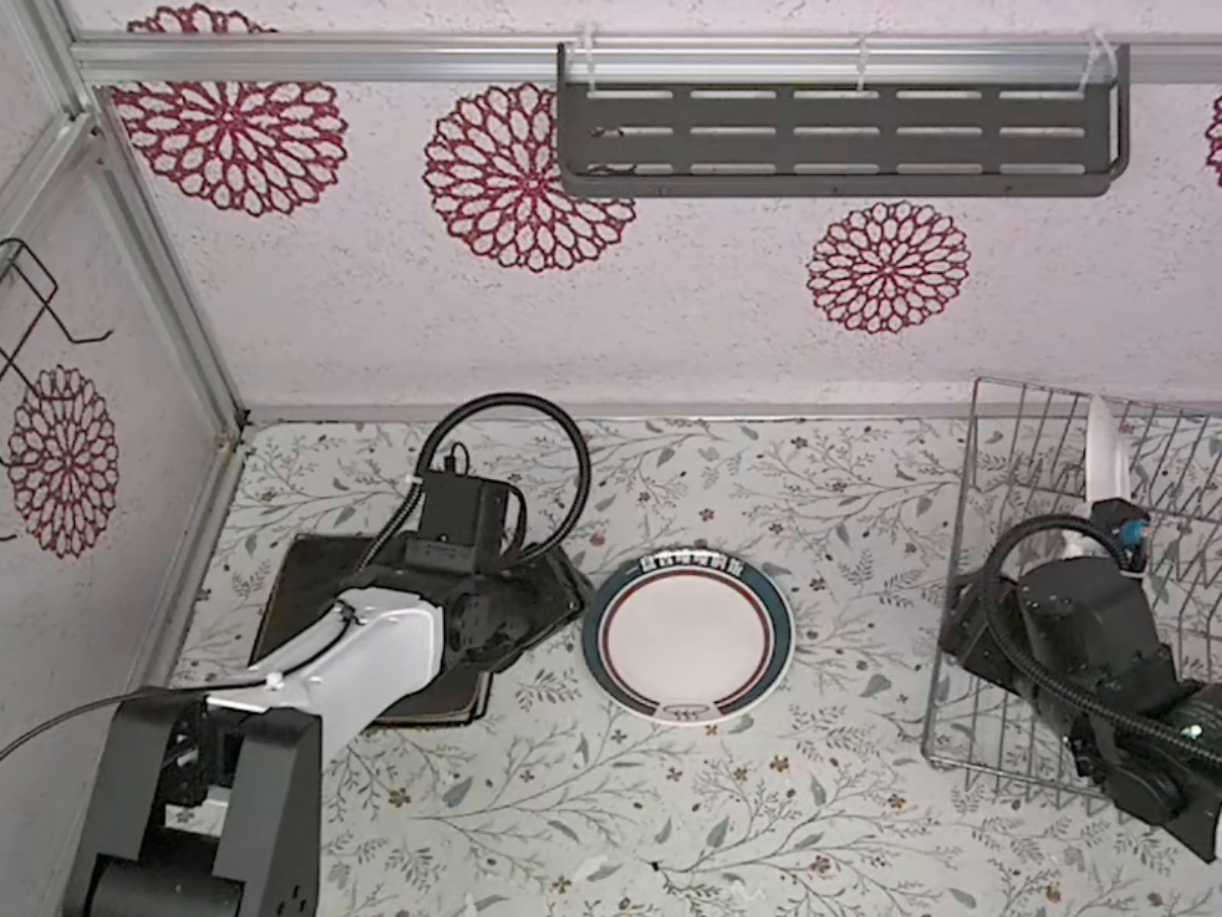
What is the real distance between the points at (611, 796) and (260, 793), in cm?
45.3
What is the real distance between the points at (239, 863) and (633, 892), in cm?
46.6
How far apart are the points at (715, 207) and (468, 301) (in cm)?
28.3
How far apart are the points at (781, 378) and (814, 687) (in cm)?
40.1
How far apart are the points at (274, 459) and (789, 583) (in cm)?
57.7
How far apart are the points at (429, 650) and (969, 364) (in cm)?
78.3
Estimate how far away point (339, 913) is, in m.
0.884
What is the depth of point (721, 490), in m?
1.171
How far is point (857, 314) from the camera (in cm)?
119.5
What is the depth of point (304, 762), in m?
0.498
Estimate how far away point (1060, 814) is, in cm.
93.2
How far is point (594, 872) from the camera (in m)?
0.906
